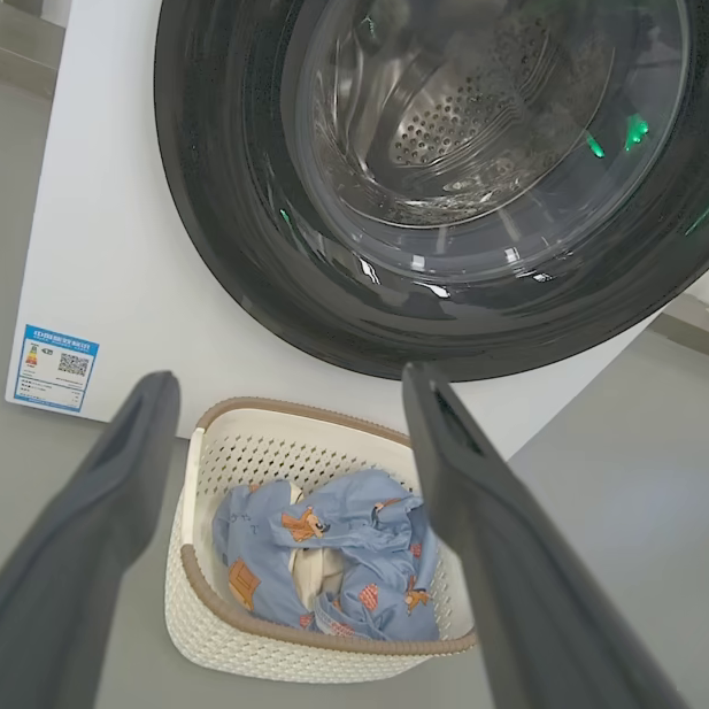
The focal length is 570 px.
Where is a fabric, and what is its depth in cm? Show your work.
Pixel: (357, 517)
Edge pixels: (220, 557), (436, 554)
Apparent size = √((436 - 220)² + (557 - 554)²) = 216 px
Real size ≈ 20.1 cm
Distance = focal length × real size / apparent size = 570 × 20.1 / 216 = 53.0 cm
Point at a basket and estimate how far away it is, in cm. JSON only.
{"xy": [266, 440], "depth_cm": 58.2}
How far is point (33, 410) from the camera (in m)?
0.59
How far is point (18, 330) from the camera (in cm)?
50.2
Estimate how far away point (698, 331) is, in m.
1.59
